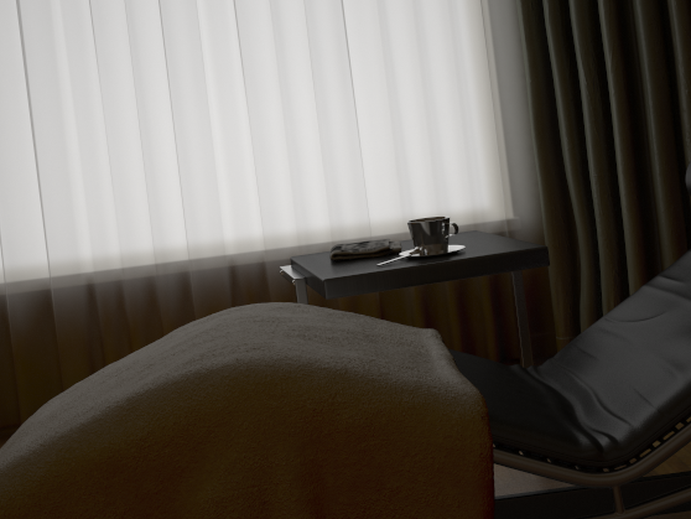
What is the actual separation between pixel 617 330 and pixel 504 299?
4.71 feet

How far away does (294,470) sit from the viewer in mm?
1563

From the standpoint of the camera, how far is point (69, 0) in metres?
3.28

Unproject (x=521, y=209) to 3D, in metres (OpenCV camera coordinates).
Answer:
(0.55, -0.16, 3.41)

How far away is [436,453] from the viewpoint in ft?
5.17

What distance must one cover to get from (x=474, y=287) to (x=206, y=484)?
1996 millimetres

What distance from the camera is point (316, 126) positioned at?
3.37 metres

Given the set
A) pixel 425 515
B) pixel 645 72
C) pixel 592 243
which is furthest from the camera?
pixel 592 243

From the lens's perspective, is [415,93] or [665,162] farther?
[415,93]

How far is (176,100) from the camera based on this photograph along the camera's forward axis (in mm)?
3314

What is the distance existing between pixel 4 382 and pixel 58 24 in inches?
44.2

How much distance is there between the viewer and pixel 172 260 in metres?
3.40

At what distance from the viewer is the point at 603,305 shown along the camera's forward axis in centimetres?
320

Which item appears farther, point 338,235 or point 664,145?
point 338,235

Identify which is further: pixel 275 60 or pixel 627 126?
pixel 275 60

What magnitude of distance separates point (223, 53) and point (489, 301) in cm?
112

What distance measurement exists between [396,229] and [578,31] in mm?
825

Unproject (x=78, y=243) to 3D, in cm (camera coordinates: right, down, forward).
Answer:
(-83, -5, 339)

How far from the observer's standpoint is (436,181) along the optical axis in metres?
3.37

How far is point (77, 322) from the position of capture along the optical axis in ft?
11.1

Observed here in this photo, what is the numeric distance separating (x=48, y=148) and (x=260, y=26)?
748 mm

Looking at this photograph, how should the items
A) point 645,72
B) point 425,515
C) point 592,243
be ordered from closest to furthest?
1. point 425,515
2. point 645,72
3. point 592,243

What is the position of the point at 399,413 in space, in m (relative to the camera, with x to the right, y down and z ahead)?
(0.08, 0.22, 1.58)
